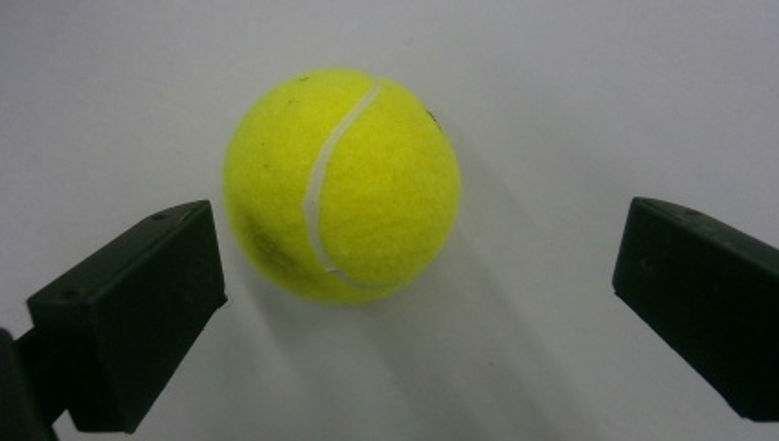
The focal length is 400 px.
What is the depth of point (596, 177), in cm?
15.7
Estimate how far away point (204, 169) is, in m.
0.156
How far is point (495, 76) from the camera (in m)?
0.174
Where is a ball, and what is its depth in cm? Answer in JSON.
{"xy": [344, 184], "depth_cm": 8.7}
